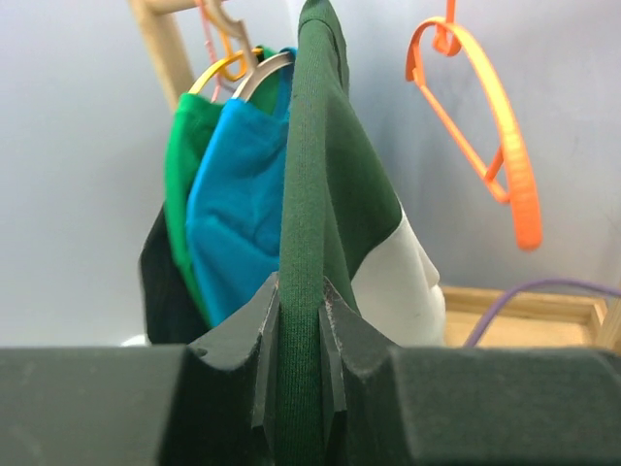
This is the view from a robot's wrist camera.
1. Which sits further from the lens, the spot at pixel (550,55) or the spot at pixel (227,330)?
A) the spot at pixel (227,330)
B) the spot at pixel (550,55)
B) the spot at pixel (550,55)
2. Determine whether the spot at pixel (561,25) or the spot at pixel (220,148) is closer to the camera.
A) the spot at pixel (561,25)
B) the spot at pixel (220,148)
B) the spot at pixel (220,148)
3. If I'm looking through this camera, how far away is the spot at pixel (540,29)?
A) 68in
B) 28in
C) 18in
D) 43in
C) 18in
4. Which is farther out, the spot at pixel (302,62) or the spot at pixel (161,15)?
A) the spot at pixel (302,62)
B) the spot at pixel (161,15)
B) the spot at pixel (161,15)
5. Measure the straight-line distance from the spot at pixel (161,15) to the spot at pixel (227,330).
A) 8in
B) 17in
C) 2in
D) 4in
B) 17in
